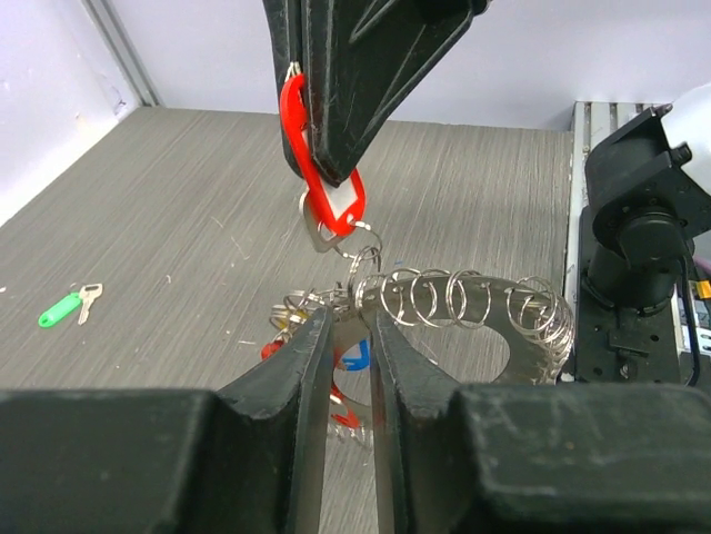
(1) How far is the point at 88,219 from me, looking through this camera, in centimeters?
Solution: 56.9
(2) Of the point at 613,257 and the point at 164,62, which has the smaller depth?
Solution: point at 613,257
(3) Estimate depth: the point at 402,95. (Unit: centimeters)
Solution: 13.6
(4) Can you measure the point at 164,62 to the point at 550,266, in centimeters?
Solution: 69.9
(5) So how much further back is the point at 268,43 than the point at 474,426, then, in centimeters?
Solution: 61.8
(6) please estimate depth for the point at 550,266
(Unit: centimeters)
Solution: 41.1
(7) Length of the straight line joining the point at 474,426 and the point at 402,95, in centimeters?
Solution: 12.1
